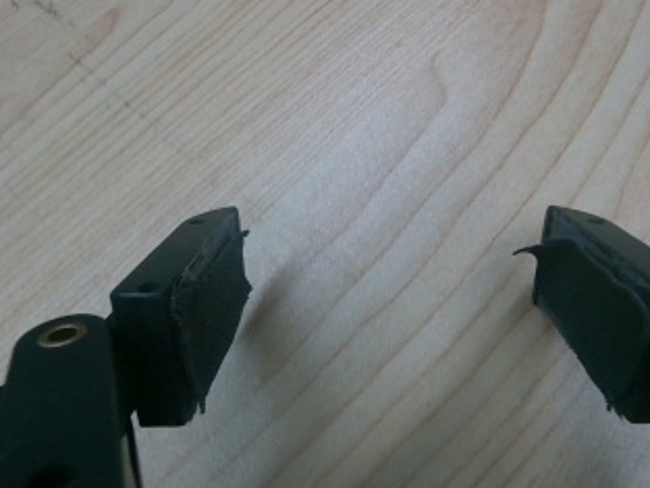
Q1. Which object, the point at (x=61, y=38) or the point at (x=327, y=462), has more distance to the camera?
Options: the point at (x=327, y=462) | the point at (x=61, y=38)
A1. the point at (x=61, y=38)

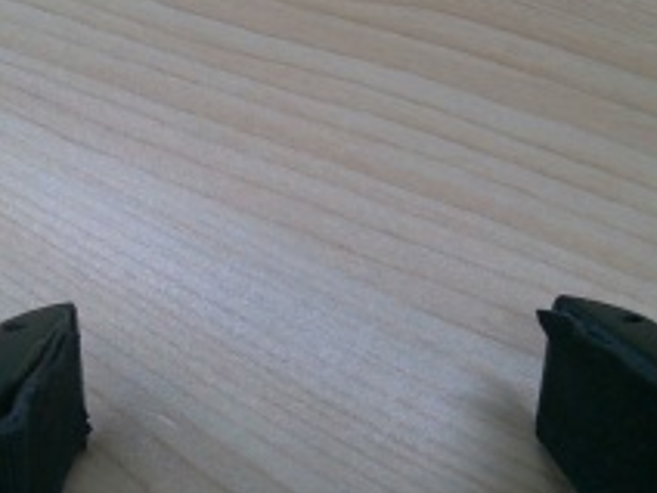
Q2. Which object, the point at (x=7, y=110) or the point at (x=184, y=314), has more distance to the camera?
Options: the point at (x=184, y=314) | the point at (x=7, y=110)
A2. the point at (x=7, y=110)

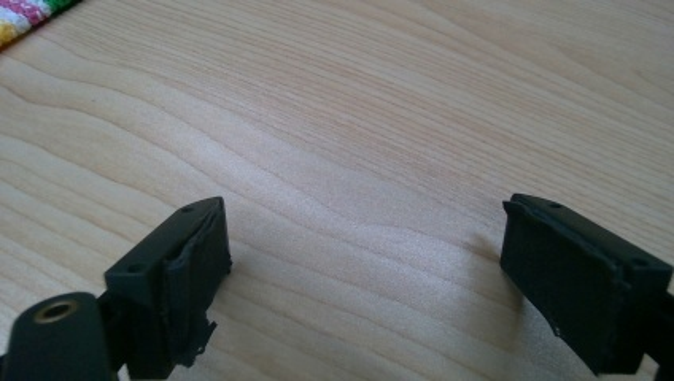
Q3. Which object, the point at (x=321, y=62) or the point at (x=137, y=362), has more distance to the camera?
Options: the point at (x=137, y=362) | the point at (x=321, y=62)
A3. the point at (x=321, y=62)

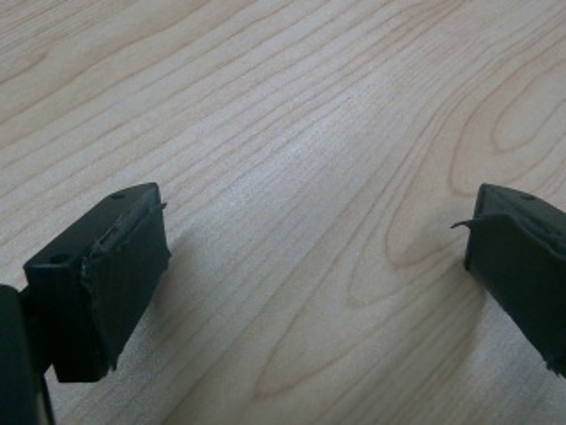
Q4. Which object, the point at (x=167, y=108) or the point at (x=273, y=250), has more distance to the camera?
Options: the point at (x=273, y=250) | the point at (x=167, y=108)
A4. the point at (x=167, y=108)

